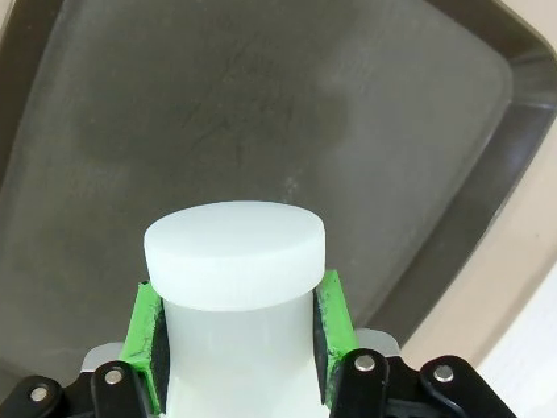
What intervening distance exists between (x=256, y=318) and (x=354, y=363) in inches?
1.17

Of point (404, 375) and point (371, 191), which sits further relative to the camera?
point (371, 191)

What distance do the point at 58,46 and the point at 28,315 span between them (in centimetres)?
18.5

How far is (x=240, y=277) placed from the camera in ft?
0.390

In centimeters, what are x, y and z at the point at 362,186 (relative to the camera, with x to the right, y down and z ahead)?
(4.9, -1.3, 27.5)

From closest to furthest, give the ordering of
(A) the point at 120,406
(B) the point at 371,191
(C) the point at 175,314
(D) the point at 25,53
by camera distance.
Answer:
(A) the point at 120,406, (C) the point at 175,314, (D) the point at 25,53, (B) the point at 371,191

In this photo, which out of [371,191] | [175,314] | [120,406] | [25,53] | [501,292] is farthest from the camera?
[501,292]

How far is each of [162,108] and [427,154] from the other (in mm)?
153

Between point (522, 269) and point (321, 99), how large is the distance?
19.9cm

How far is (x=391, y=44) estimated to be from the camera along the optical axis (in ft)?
0.798

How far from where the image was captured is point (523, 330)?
1.061 feet

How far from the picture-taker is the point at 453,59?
0.249 metres

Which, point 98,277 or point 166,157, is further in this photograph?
point 98,277

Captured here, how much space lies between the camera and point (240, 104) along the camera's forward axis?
0.250 m

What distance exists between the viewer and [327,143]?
26.3 cm

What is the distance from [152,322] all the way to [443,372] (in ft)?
0.249

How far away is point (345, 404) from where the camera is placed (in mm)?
93

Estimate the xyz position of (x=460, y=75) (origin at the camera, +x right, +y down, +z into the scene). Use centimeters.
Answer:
(10.5, -7.5, 25.3)

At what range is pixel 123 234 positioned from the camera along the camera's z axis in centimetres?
27.4

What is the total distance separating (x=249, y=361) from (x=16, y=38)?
0.653 ft

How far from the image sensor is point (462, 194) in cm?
27.8

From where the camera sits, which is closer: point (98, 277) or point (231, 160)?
point (231, 160)

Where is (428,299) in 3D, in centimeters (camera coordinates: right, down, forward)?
(9.4, 5.6, 28.4)
